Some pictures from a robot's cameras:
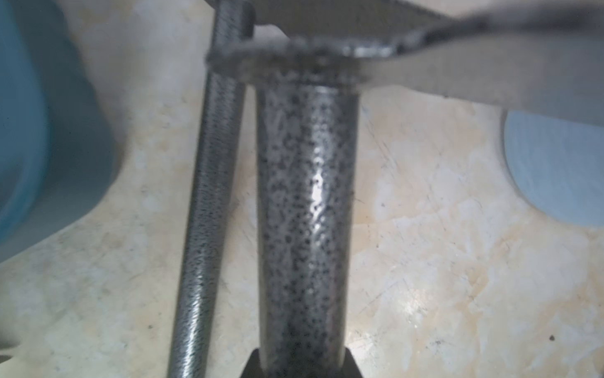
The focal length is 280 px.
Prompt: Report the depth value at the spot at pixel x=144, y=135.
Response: around 18.2cm

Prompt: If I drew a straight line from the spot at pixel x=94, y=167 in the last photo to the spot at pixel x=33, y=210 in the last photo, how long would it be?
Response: around 4.1cm

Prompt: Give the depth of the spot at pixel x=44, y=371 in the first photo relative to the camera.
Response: around 18.2cm

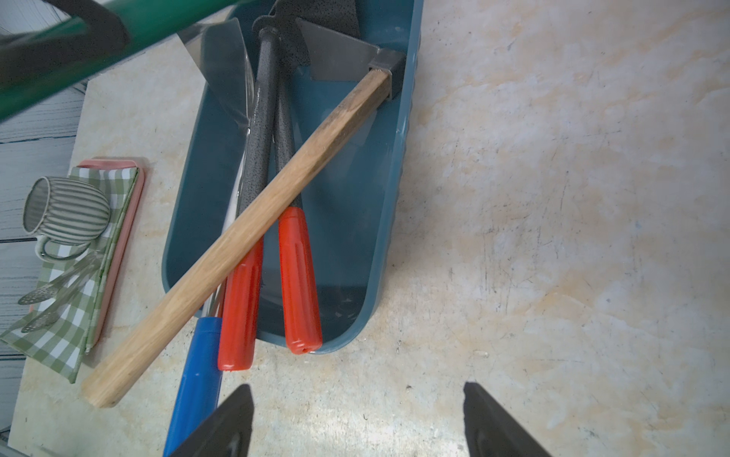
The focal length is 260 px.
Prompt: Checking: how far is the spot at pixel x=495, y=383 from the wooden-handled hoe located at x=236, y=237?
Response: around 23.0cm

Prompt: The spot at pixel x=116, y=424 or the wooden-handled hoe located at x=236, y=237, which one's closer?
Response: the wooden-handled hoe located at x=236, y=237

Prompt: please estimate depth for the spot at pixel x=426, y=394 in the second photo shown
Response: around 22.6cm

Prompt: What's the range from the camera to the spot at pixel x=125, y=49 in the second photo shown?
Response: around 13.4cm

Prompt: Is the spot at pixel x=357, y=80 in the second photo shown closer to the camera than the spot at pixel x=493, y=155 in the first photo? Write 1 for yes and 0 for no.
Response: 0

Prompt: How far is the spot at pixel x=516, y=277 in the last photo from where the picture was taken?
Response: around 21.6cm

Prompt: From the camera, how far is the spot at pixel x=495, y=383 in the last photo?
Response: around 20.9cm

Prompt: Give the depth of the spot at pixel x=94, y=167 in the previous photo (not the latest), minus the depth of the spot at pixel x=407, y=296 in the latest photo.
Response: -9.8cm

